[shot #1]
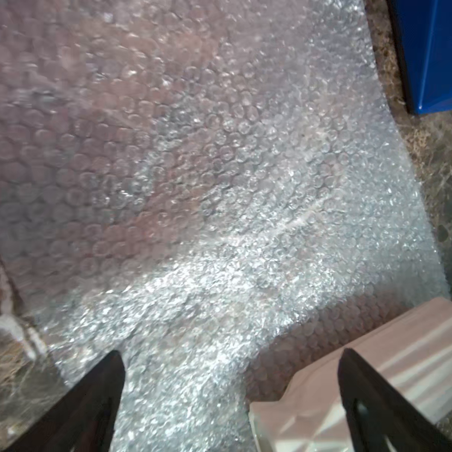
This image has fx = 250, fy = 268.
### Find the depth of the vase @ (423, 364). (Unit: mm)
169 mm.

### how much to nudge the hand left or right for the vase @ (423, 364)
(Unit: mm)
Right by 129 mm.

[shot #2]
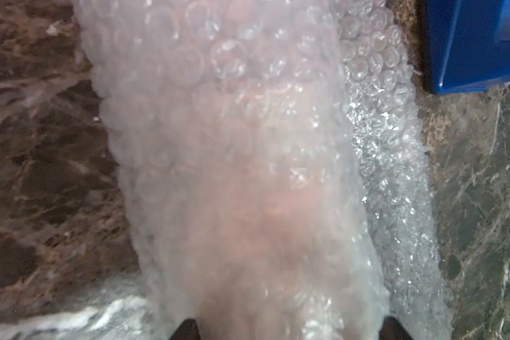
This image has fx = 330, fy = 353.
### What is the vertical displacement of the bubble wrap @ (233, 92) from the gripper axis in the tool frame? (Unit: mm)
Up by 60 mm.

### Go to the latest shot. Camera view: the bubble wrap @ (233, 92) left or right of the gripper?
Left.

